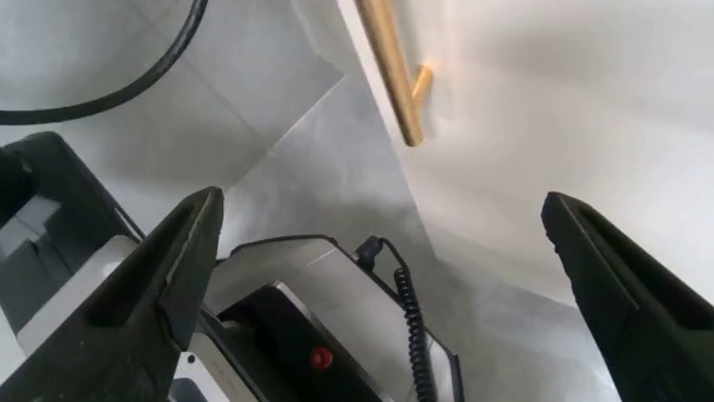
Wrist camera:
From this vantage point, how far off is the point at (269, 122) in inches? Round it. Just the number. 37
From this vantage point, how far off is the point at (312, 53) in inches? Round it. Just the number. 35
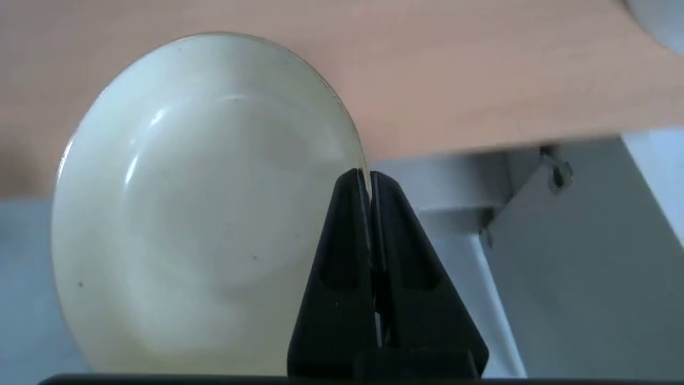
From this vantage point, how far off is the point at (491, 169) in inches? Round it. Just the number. 24
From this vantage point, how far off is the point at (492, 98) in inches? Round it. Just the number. 11
